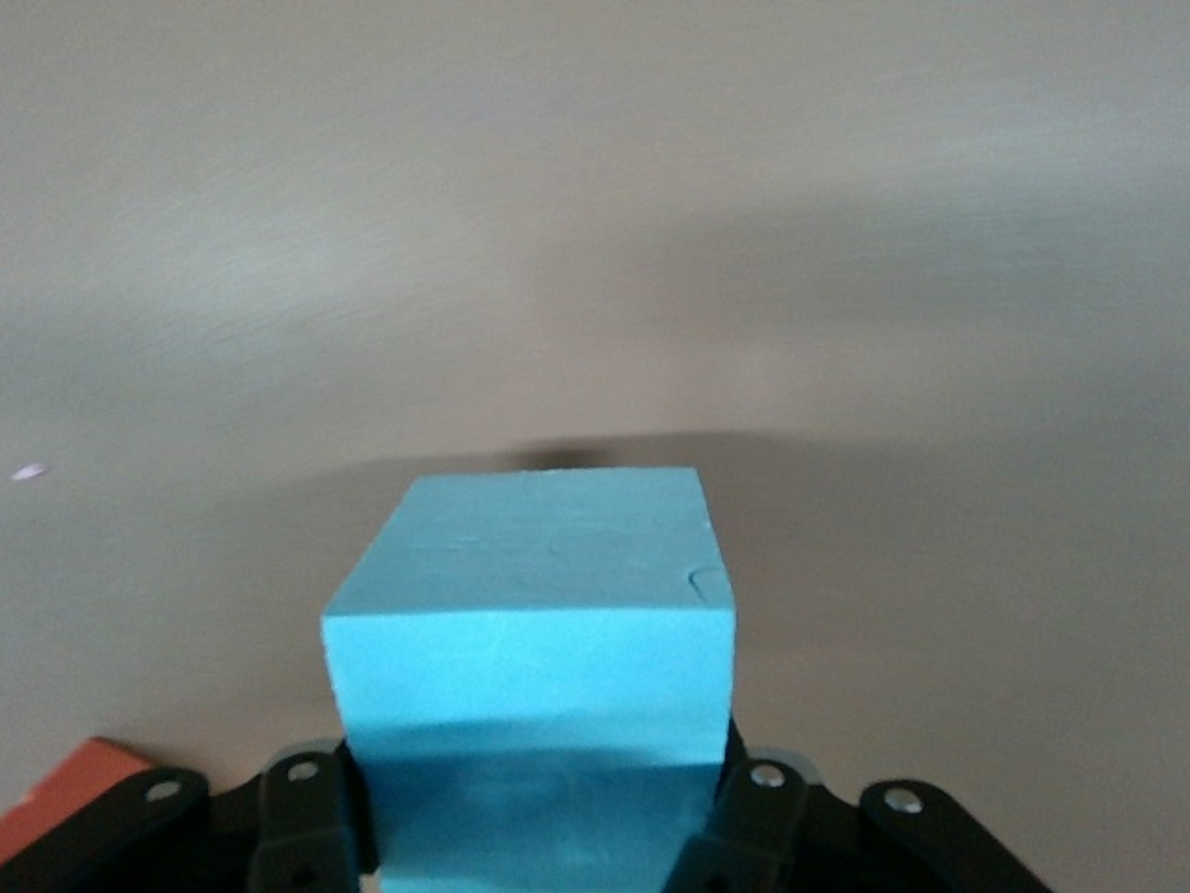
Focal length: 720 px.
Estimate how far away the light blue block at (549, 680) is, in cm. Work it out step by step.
Physical span ≈ 6.1 cm
Opposite edges: (331, 680), (729, 680)
Apparent span = 729 - 331 = 398 px
Distance from the camera = focal length * physical span / apparent span = 720 * 6.1 / 398 = 11.0 cm
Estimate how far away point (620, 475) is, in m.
0.158
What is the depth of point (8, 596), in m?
0.216
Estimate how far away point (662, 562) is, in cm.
11.7
